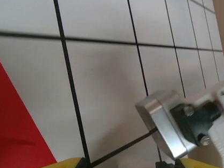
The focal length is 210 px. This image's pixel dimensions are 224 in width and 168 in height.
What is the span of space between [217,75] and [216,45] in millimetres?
90

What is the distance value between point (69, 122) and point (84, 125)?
15 mm

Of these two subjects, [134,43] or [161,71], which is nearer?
[134,43]

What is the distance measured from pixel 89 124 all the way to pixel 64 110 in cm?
2.6

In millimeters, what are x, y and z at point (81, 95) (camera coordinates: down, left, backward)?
(9, 24, -170)

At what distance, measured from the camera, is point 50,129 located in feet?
0.478

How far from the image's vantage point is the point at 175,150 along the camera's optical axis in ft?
0.409

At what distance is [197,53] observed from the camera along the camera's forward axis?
0.385 m

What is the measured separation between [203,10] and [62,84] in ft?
1.393

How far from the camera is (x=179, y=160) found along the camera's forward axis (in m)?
0.085

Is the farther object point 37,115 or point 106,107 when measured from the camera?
point 106,107

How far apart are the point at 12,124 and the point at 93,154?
0.222ft

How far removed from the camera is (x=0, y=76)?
0.416 ft

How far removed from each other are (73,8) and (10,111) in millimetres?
98

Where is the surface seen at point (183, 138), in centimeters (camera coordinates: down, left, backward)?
(3.3, -4.3, -12.5)

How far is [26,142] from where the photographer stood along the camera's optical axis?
0.130 m

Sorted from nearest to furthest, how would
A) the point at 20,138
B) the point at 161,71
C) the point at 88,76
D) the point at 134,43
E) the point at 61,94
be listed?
the point at 20,138
the point at 61,94
the point at 88,76
the point at 134,43
the point at 161,71

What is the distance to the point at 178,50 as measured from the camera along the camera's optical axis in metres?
0.324

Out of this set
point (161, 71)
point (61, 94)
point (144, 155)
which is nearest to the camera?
point (61, 94)

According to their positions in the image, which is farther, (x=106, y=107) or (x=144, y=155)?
(x=144, y=155)

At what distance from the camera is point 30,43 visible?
0.147 metres

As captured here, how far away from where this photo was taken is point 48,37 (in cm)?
15.8

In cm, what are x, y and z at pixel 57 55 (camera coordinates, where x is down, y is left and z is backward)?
(-2.1, 4.0, -16.1)
